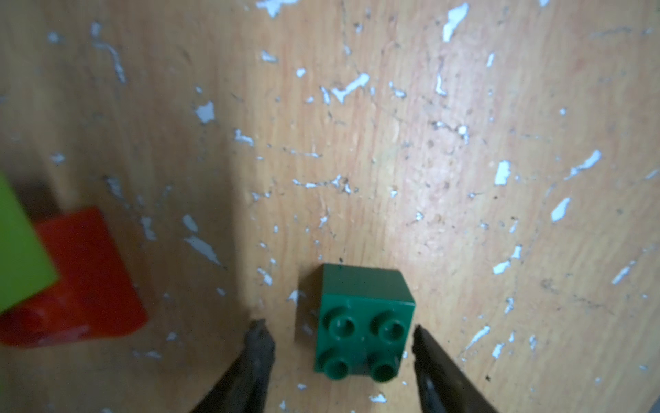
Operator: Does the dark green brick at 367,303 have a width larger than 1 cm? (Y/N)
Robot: Y
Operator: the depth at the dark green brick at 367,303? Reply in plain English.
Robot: About 7.5 cm from the camera.
